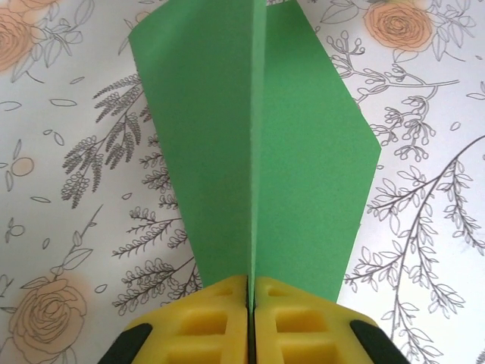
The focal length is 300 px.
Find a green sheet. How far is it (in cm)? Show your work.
Location: (295, 152)
Edges: (171, 174), (361, 117)
Span in the image = √((361 - 171)² + (174 - 117)²) = 198 px
True span ≈ 9.6 cm
Depth = focal length · true span / span in the image = 300 · 9.6 / 198 = 14.5 cm
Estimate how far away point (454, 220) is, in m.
0.129
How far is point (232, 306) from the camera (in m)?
0.071
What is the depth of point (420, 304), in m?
0.116
